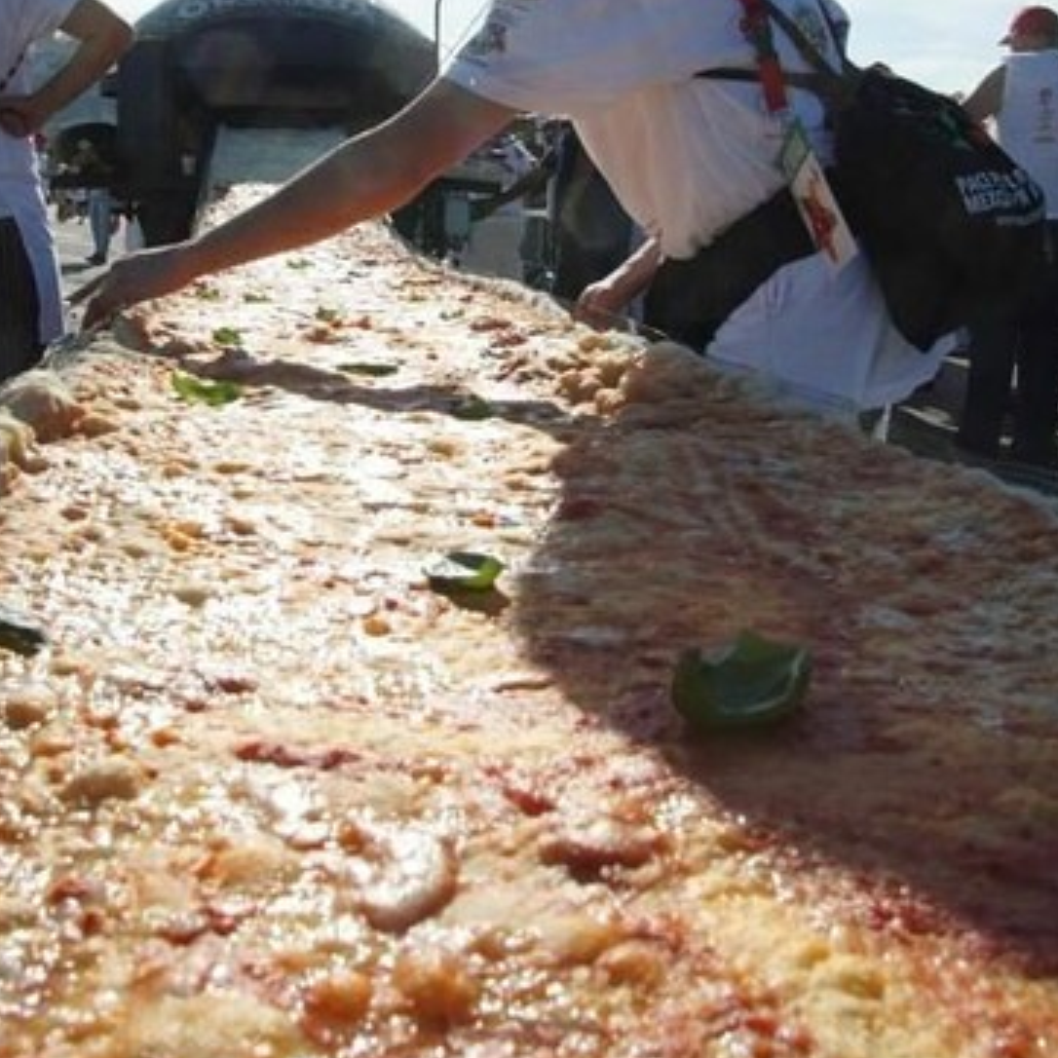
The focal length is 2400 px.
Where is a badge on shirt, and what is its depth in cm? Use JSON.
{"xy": [813, 197], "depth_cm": 265.0}
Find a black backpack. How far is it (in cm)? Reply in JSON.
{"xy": [904, 173], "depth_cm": 266.6}
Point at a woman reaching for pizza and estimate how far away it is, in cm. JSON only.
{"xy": [612, 80], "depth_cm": 264.4}
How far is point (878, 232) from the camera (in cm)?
271.3
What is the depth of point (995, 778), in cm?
169.2
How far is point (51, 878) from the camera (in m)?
1.609
